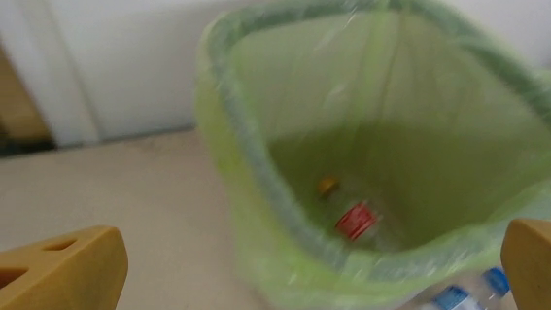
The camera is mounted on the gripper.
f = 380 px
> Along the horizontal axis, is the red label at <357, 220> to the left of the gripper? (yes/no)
no
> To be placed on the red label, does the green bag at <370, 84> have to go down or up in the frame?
down
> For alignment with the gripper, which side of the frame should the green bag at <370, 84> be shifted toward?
left
